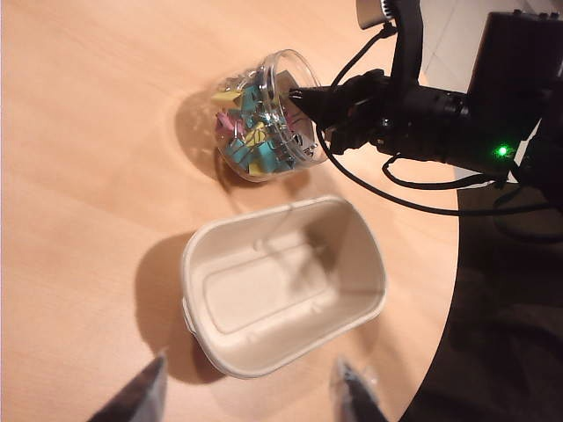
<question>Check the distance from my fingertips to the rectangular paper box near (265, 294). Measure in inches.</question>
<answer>10.0 inches</answer>
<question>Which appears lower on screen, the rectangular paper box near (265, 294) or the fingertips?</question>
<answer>the fingertips</answer>
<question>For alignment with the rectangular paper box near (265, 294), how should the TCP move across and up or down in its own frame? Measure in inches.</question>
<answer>left: 0.5 inches / down: 6.0 inches</answer>
